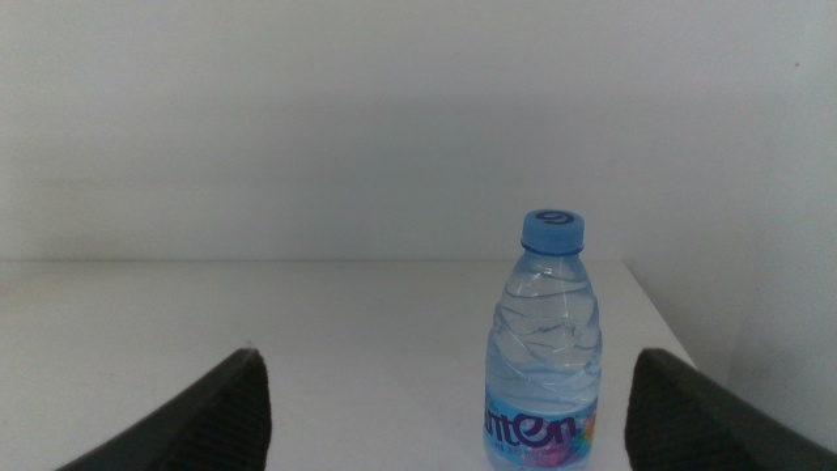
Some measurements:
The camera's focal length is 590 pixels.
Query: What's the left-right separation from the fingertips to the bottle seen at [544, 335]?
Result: right 0.06m
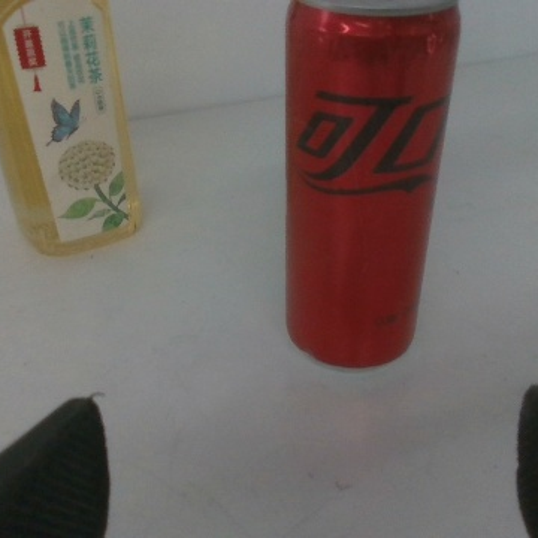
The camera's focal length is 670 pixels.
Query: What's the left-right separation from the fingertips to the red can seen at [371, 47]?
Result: right 0.02m
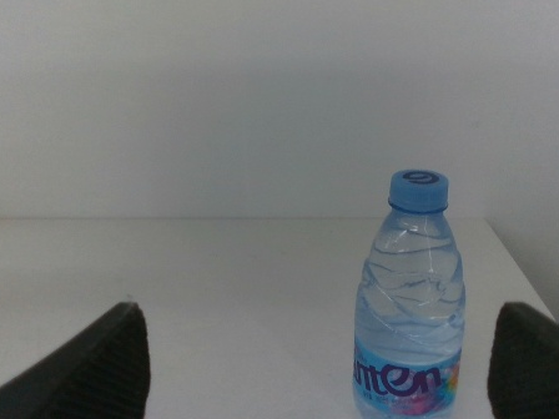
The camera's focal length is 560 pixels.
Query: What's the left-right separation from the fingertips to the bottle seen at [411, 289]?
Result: right 0.06m
